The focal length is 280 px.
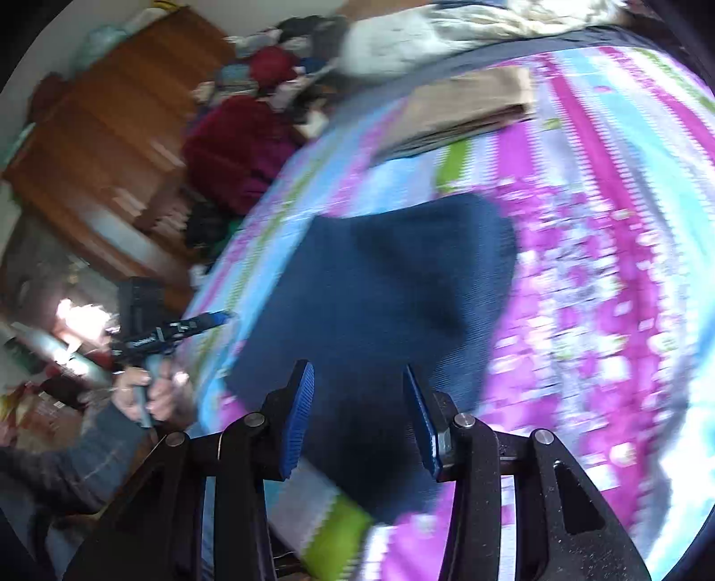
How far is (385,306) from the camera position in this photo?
257 millimetres

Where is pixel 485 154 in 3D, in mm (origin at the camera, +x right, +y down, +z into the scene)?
(174, -187, 307)

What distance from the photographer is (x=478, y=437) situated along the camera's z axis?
6.6 centimetres

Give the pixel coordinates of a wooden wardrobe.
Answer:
[103, 143]

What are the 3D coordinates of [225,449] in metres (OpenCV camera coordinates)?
(-0.038, 0.046, 0.064)

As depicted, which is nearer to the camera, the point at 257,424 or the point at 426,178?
the point at 257,424

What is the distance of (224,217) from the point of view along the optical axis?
1.282m

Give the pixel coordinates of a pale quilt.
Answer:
(402, 45)

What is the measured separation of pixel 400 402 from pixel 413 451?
40mm

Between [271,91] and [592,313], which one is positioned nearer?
[592,313]

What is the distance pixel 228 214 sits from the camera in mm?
1245

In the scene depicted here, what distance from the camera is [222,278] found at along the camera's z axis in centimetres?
70.8

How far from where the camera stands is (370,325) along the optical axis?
0.846 ft

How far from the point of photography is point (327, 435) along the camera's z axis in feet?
0.719

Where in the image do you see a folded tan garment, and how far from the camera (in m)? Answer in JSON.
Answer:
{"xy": [469, 107], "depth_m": 0.340}

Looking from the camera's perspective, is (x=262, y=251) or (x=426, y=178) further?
(x=262, y=251)

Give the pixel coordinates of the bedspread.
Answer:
[603,291]

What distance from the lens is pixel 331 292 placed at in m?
0.319

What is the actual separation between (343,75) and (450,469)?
1355mm

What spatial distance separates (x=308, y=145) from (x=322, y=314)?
963 millimetres

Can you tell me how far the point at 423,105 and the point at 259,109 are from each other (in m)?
1.010
